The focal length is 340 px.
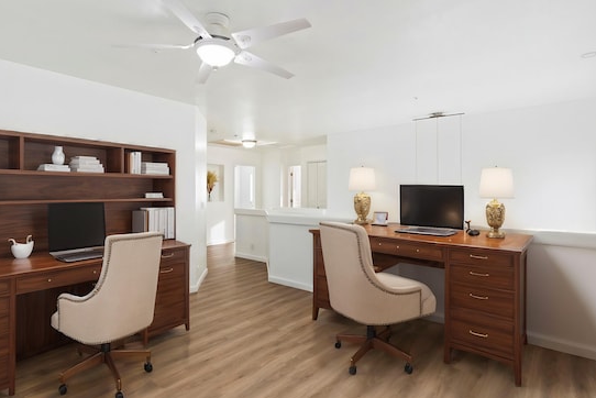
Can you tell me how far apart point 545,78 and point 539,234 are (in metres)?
1.40

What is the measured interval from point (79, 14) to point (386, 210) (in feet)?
14.1

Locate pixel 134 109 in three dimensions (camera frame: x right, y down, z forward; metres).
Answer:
(-1.72, -0.94, 3.55)

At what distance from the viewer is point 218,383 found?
7.60ft

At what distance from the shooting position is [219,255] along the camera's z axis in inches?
272

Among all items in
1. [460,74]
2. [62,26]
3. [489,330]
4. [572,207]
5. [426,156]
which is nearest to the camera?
[62,26]

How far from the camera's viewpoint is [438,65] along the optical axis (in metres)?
2.89

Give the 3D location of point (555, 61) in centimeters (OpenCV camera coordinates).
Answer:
(199, -107, 283)

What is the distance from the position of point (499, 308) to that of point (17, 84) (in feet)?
13.5

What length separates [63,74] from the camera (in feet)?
9.75

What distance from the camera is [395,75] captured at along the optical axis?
312 cm

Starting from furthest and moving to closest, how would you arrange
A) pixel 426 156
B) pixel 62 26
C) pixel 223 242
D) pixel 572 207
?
pixel 223 242 > pixel 426 156 > pixel 572 207 > pixel 62 26

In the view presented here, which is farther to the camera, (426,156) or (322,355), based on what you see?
(426,156)

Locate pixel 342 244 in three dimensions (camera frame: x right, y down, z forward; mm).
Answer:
(329, 345, 2603)

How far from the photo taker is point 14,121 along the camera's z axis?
2.70 meters

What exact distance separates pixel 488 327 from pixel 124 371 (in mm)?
2680

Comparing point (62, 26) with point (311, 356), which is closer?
point (62, 26)

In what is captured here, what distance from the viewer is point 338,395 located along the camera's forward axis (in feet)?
7.38

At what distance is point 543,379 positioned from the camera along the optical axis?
2.50 meters

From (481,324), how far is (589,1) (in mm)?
2087

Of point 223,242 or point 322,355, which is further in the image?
point 223,242

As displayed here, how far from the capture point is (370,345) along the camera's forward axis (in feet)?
8.99

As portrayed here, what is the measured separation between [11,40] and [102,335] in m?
2.11
